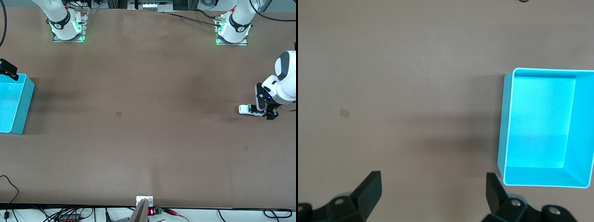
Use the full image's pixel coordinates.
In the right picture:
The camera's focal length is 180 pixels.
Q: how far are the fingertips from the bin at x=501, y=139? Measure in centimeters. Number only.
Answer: 41.9
